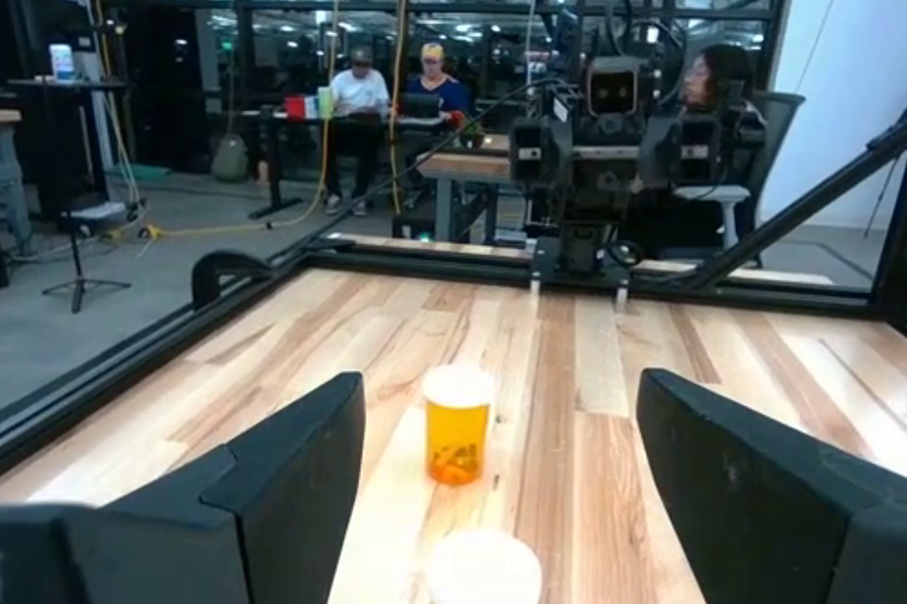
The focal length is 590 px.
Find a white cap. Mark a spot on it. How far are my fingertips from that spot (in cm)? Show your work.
Where the fingertips would meet: at (509, 399), depth ≈ 11.0 cm
White cap: at (483, 572), depth ≈ 23.0 cm
Forward = object depth - fingertip depth = 23.0 - 11.0 = 12.0 cm
Right of the fingertips ≈ 0.1 cm
Down from the fingertips ≈ 8.9 cm
Total distance = sqrt(forward^2 + right^2 + down^2) = sqrt(12.0^2 + 0.1^2 + 8.9^2) = 14.9 cm
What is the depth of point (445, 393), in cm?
36.9
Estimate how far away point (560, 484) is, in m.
0.392
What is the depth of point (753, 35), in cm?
353.6
